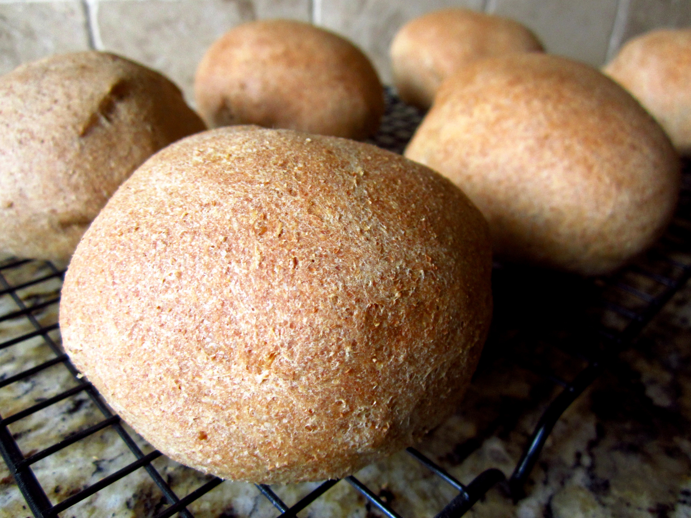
the whole wheat dinner roll at column 281, row 302 depth estimate - 0.143 m
deeper of point column 329, row 228 and point column 28, row 120 - Point column 28, row 120
depth to point column 626, row 443 - 0.193 m
